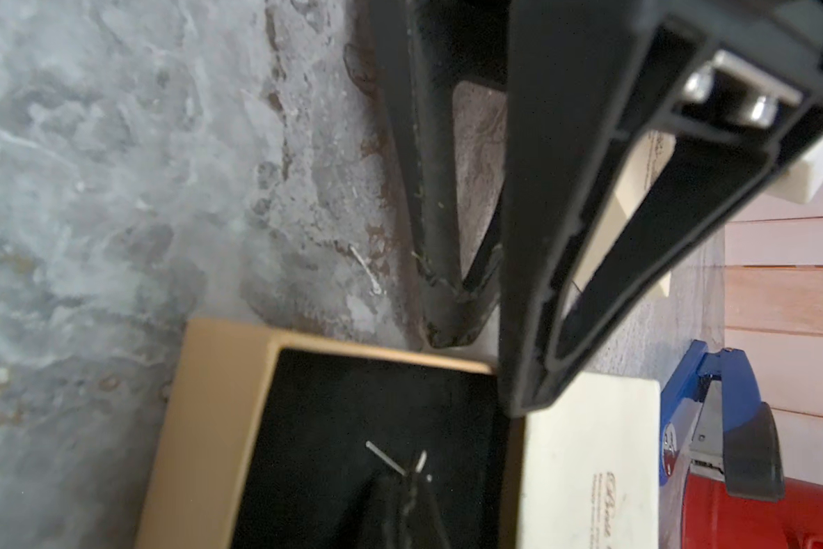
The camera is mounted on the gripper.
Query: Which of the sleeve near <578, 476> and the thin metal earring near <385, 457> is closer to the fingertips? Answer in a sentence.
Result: Comparing distances from the fingertips to the thin metal earring near <385, 457> and to the sleeve near <578, 476>, the shorter one belongs to the thin metal earring.
